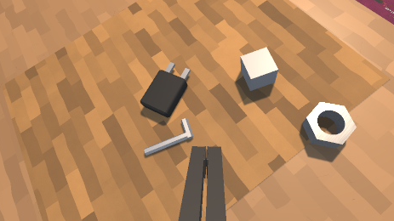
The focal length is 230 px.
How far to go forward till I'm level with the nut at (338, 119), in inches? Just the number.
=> 3.0
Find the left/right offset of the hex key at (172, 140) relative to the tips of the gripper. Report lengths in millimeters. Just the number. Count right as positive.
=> -40
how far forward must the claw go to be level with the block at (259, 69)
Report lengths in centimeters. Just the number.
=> 10.0
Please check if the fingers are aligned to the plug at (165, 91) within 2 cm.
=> no
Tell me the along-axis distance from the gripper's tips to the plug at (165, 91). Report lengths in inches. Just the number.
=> 4.4
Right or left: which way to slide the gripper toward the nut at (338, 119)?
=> right
